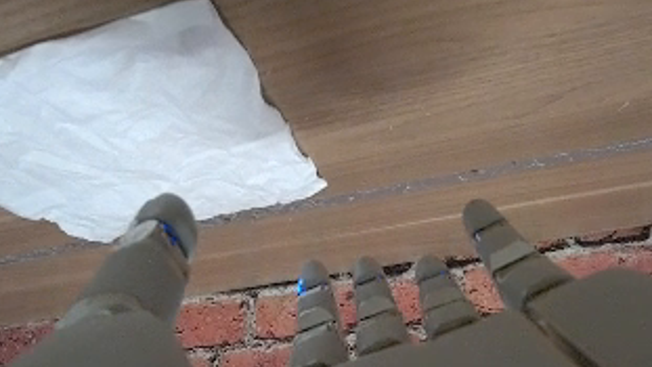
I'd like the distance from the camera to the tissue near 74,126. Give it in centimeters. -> 23.7 cm
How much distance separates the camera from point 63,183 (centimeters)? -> 28.8 cm
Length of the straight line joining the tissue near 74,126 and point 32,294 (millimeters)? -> 398 mm
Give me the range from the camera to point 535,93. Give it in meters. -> 0.263 m
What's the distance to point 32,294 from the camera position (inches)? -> 21.1 in
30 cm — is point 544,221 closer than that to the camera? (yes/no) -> No
